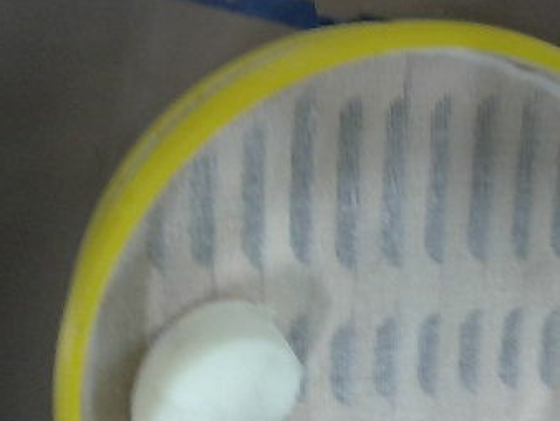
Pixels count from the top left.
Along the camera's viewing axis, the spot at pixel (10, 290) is 27.2cm out.
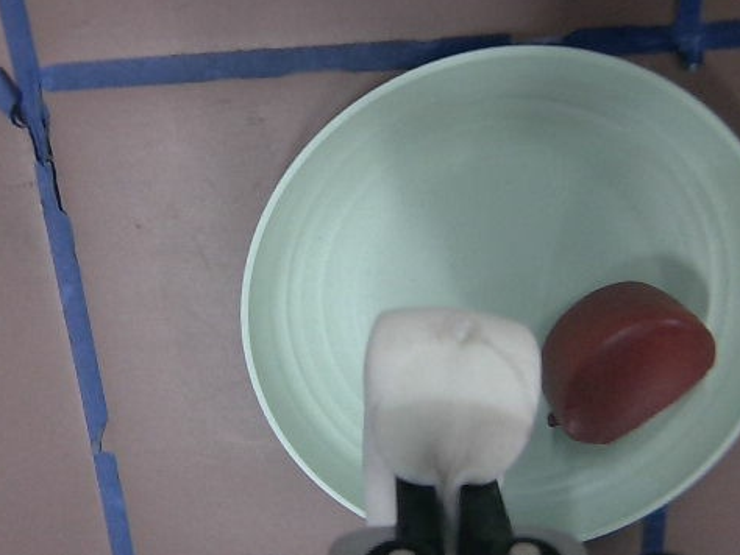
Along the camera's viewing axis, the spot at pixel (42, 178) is 28.0cm out.
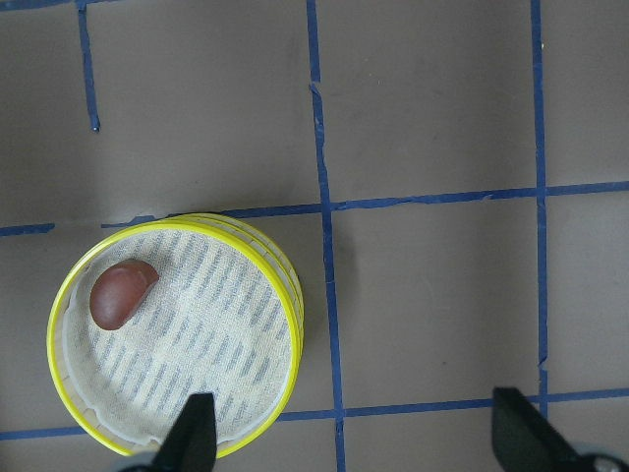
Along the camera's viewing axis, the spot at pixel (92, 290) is 39.4cm out.
